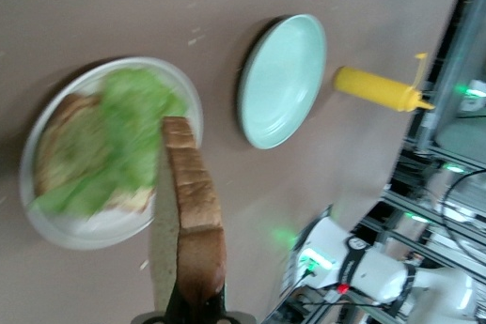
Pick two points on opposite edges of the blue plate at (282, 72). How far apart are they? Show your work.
Real size ≈ 20.2 cm
Opposite edges: (266, 148), (294, 16)
Apparent size = sqrt((294 - 266)^2 + (148 - 16)^2) = 135 px
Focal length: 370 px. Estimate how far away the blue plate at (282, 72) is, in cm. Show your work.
Depth = focal length * real size / apparent size = 370 * 20.2 / 135 = 55.4 cm
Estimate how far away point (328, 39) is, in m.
0.647
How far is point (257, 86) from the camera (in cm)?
52.7
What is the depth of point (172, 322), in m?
0.121
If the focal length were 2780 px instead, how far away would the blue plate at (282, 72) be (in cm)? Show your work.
Depth = focal length * real size / apparent size = 2780 * 20.2 / 135 = 416.0 cm
